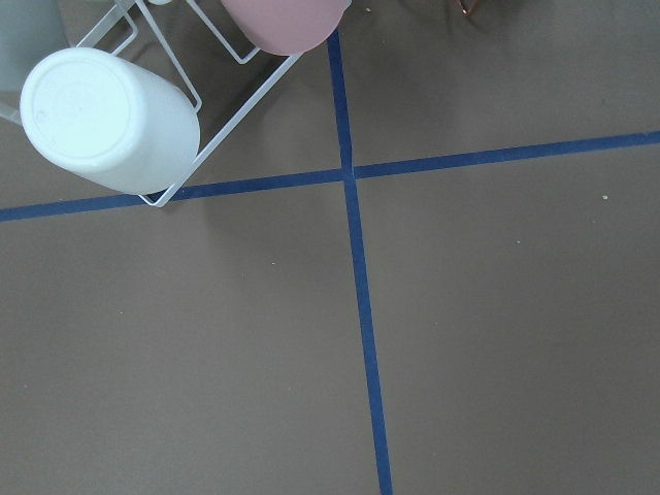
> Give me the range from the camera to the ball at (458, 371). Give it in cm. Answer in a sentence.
This image doesn't seem to have a ball in it.
> Locate a cup rack and estimate the distance from the camera (cm).
(235, 119), 38.1 cm
